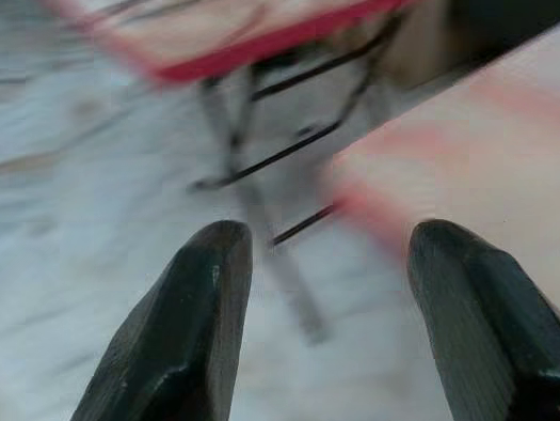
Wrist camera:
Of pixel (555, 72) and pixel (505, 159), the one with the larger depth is pixel (555, 72).
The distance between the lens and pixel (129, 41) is 13.9 in.
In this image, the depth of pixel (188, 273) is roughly 2.8 in.
